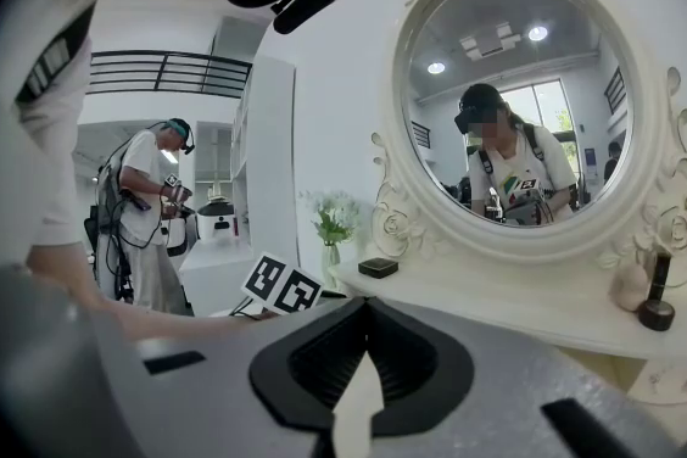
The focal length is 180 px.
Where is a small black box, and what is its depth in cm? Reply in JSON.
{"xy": [376, 268], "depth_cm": 35.6}
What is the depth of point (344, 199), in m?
0.464
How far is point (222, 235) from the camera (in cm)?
161.3
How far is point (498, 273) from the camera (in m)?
0.263
